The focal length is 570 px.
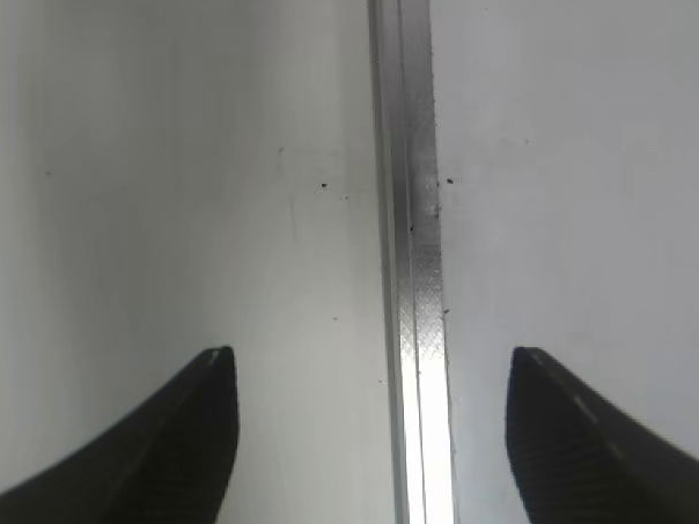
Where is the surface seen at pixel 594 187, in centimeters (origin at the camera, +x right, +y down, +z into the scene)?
(8.9, -2.7, 20.7)

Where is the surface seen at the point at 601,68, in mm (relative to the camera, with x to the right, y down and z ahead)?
(90, -70, 203)

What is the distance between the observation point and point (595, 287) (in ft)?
0.690

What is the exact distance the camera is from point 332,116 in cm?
20.4

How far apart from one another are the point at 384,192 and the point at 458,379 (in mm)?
74

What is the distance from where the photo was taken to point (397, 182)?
0.670ft

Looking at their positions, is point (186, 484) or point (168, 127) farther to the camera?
point (168, 127)

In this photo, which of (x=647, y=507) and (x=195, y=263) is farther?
(x=195, y=263)

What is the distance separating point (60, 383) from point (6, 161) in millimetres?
81

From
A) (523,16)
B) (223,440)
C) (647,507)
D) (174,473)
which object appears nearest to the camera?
(647,507)

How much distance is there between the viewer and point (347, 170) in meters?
0.206

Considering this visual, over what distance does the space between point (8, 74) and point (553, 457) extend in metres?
0.207

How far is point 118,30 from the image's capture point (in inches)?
7.80

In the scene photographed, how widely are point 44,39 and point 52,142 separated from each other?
36 millimetres

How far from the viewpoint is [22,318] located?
205mm

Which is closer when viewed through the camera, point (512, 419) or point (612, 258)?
point (512, 419)

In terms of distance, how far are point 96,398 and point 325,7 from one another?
0.163 meters

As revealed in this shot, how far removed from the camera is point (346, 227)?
0.208 metres

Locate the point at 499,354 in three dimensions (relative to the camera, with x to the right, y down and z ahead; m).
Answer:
(0.055, 0.034, 0.211)

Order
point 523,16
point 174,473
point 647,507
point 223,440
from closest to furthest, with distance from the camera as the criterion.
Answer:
point 647,507
point 174,473
point 223,440
point 523,16

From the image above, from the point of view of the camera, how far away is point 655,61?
0.204 metres

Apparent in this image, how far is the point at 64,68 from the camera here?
0.198 m

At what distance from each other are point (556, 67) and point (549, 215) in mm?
53
